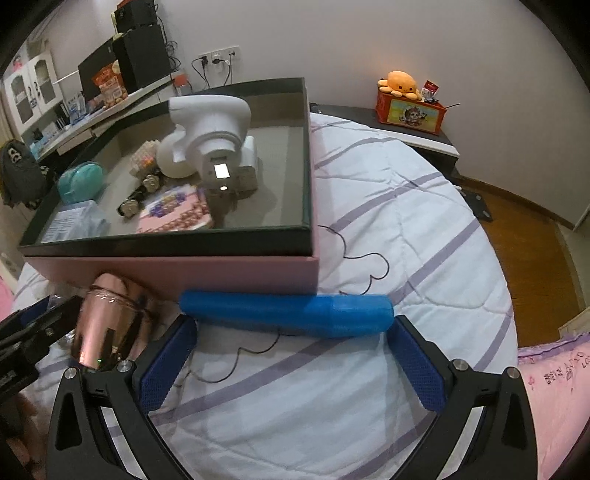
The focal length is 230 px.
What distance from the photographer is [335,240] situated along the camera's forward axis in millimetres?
138

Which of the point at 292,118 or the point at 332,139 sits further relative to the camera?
the point at 292,118

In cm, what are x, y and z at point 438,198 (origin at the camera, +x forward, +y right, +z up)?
(15.5, 12.1, 4.5)

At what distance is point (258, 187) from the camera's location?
0.558 ft

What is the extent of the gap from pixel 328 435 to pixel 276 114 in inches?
11.40

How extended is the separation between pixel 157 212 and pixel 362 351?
0.469 ft

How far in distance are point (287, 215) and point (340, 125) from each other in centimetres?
15.7

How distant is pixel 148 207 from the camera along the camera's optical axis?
0.131 m

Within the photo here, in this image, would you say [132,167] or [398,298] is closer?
[398,298]

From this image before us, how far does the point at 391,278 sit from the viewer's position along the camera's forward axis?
0.395 feet

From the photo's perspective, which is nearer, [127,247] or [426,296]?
[127,247]

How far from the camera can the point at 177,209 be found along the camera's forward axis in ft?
0.407

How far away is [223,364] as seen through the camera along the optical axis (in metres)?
0.101

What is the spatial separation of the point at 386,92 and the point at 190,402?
3.826 feet

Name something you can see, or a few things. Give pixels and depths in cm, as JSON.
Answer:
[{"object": "blue plastic tube", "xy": [288, 310], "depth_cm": 9.7}]

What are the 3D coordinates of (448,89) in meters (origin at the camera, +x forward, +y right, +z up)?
(0.778, 0.873, 0.906)

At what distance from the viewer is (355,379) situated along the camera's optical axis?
0.092 metres

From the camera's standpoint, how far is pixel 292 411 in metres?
0.086
